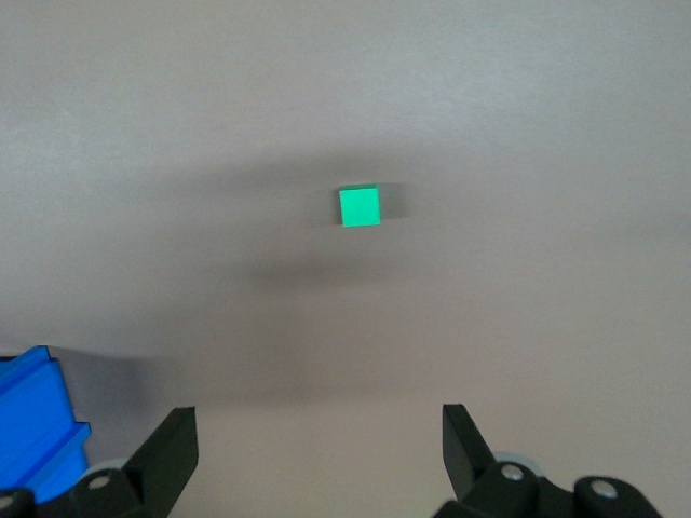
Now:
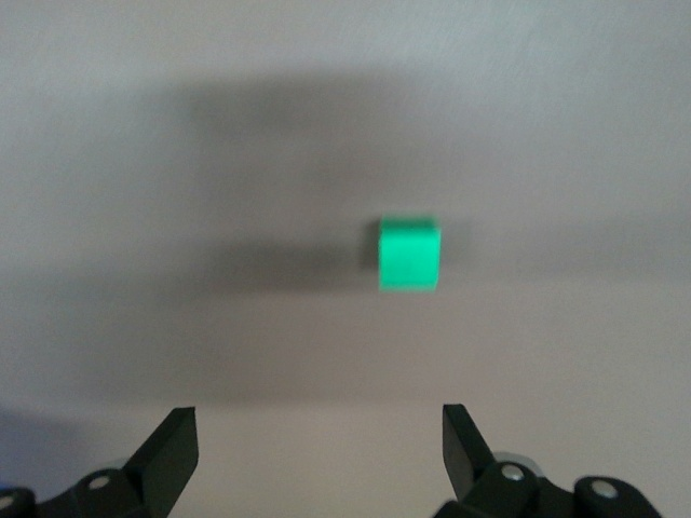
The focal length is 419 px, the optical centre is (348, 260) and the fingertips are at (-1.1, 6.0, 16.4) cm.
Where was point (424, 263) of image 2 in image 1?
[369, 204]
